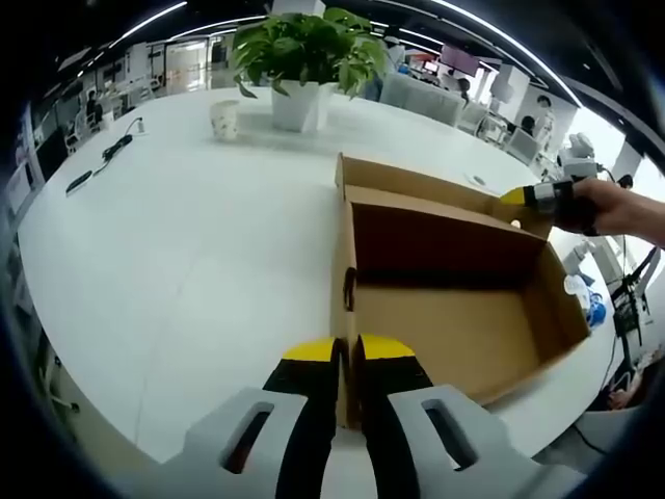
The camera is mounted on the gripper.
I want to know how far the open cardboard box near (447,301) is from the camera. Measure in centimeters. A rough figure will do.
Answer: about 21 centimeters
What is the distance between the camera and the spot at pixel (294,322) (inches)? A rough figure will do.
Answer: about 7 inches
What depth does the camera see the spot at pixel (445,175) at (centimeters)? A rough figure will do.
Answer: about 45 centimeters
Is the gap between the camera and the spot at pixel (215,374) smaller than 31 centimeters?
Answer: yes
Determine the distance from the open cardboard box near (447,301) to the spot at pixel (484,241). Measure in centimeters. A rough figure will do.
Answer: about 8 centimeters
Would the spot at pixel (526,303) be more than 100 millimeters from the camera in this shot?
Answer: yes
